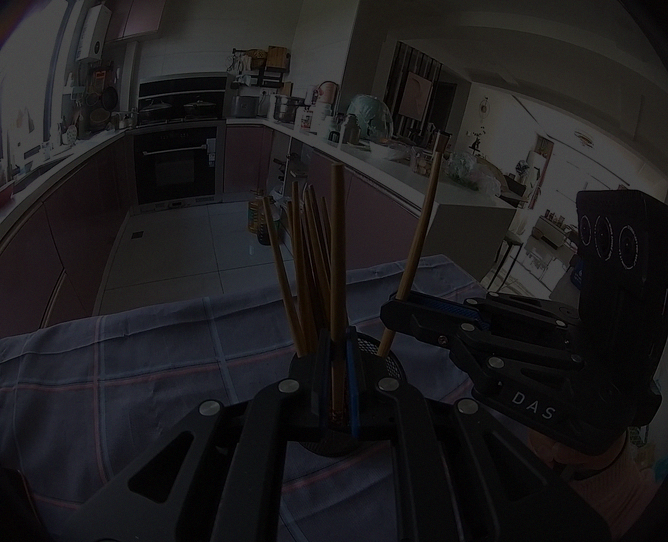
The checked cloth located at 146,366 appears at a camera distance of 0.2 m.
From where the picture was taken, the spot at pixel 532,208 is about 4.5 m away.
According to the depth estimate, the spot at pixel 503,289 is 2.5 m from the camera.
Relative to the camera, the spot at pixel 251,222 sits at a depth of 1.8 m.
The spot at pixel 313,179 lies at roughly 1.3 m from the camera.
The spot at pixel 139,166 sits 1.6 m from the camera.
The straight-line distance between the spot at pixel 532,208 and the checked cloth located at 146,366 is 6.6 m.
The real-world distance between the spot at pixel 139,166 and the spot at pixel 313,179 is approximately 1.6 m.
